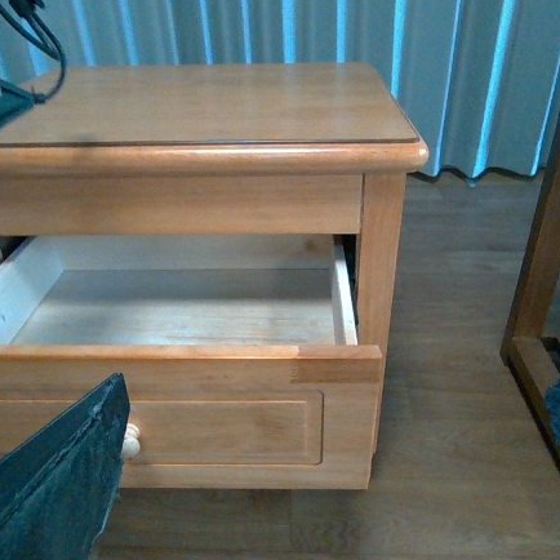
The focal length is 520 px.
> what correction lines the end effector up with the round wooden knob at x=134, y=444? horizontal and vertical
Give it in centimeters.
12.0 centimetres left and 22.3 centimetres down in the gripper frame.
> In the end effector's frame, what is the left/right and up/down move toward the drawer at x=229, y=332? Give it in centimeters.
To line the gripper up with the drawer at x=229, y=332 in its own frame, it should move 7.1 centimetres left and 25.0 centimetres down.
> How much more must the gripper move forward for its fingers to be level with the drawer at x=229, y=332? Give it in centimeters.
35.1 centimetres ahead.
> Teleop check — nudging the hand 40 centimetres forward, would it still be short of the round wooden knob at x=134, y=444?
Nope.
